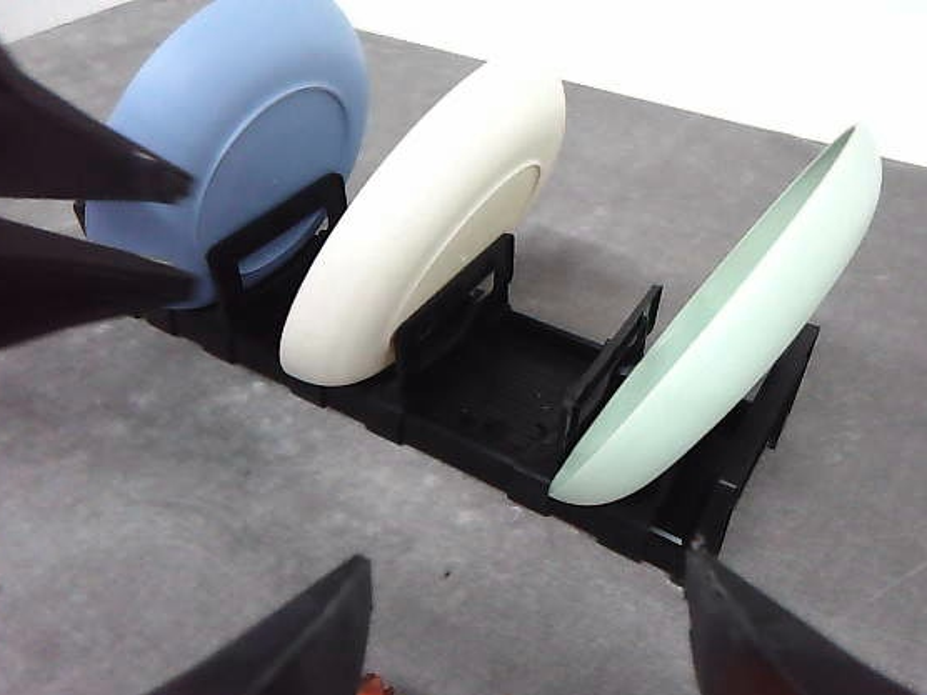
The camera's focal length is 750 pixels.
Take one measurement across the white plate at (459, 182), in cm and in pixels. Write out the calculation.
Physical span ≈ 17.8 cm
Edge pixels: (287, 372), (555, 77)
Span in the image = √((555 - 287)² + (372 - 77)²) = 399 px
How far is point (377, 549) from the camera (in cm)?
36.2
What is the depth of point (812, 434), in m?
0.419
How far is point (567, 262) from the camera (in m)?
0.533
